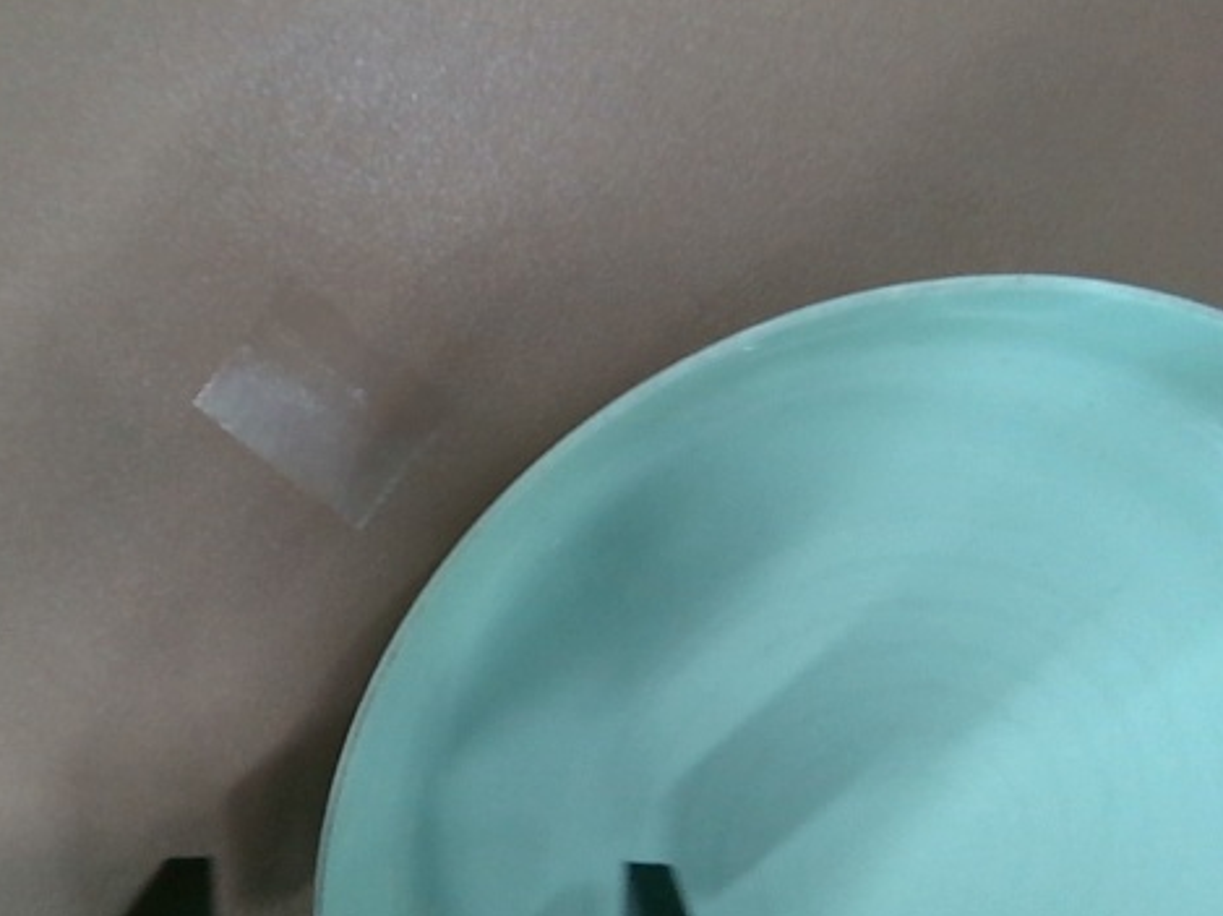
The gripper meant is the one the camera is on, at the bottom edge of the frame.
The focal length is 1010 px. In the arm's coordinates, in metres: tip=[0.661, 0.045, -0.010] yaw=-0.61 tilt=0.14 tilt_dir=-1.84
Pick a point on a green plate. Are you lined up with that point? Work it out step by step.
Green plate: at (864, 671)
Where the gripper would land: (416, 907)
Error right in the image ~ 0.068 m
Error up in the image ~ 0.040 m
Image right, in the arm's axes = (cos(yaw), sin(yaw)) = (cos(-0.61), sin(-0.61)) = (0.820, -0.573)
Image up, in the arm's axes = (-sin(yaw), cos(yaw)) = (0.573, 0.820)
Move = error right * image right + error up * image up = 0.068 * (0.820, -0.573) + 0.040 * (0.573, 0.820) = (0.079, -0.006) m
Goal = tip + move = (0.661, 0.045) + (0.079, -0.006) = (0.740, 0.039) m
Distance to move = sqrt(0.079**2 + (-0.006)**2) = 0.079 m
Lined up (within 0.02 m)? 0.079 >= 0.02, so no
